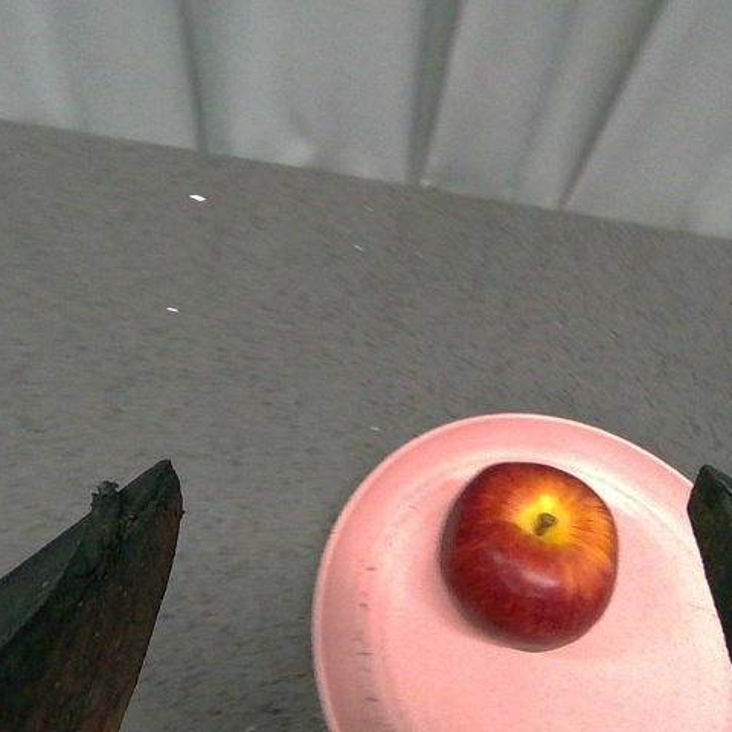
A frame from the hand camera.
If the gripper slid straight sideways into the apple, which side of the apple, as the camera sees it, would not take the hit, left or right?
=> Right
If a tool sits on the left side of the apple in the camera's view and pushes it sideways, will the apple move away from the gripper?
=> Yes
